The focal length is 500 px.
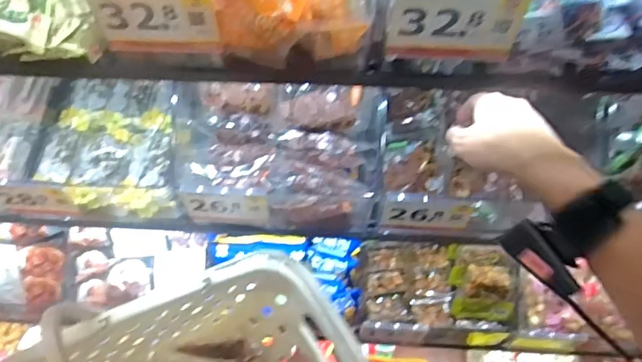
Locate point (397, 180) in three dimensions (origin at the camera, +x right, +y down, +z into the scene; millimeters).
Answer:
(90, 0, 598)

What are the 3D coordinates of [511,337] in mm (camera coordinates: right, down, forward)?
(278, 229, 732)

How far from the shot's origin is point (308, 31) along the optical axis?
1.252 ft

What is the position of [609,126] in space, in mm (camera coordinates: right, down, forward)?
(292, -54, 524)

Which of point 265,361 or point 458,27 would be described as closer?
point 458,27

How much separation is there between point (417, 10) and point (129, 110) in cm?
46.6

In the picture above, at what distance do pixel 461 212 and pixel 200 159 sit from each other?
31.0 cm

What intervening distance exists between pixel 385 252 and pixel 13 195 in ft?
1.784

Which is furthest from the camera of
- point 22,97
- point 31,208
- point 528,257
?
point 22,97

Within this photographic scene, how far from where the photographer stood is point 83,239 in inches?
27.82

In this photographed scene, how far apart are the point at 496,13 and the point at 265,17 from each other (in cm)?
16.4

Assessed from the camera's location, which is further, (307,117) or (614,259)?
(307,117)

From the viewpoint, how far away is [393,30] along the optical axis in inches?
14.79

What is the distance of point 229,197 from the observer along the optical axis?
54.2cm

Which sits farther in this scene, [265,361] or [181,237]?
[181,237]

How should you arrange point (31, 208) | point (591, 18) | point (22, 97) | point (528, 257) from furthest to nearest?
point (22, 97) → point (31, 208) → point (528, 257) → point (591, 18)

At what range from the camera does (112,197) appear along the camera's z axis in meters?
0.581

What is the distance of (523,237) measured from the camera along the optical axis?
1.388 feet

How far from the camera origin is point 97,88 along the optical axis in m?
0.697

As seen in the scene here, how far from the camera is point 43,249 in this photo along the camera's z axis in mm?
711

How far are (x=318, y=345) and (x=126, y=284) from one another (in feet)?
0.978

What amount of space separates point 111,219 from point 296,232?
0.264 m

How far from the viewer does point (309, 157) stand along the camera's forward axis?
22.82 inches
